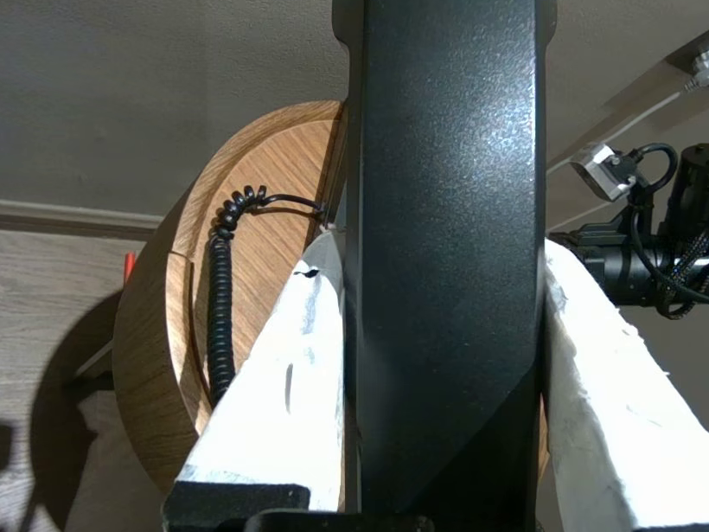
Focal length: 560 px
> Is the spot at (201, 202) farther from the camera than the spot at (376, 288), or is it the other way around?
That's the spot at (201, 202).
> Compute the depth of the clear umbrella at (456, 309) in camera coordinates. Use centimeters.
This image doesn't seem to have a clear umbrella in it.
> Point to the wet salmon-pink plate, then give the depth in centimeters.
I don't see any wet salmon-pink plate in this image.
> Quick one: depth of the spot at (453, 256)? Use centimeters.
Roughly 9.5 cm from the viewpoint.
